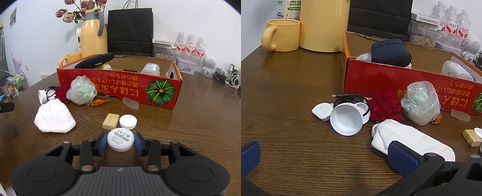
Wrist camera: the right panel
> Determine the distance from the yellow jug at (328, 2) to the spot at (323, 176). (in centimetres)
around 43.5 cm
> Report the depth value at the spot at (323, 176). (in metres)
around 0.189 m
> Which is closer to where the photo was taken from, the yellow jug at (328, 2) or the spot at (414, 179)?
the spot at (414, 179)
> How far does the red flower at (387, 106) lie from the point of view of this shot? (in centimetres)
around 28.5 cm
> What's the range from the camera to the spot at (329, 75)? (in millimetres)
around 411 mm
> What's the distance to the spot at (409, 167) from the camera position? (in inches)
around 4.4 in
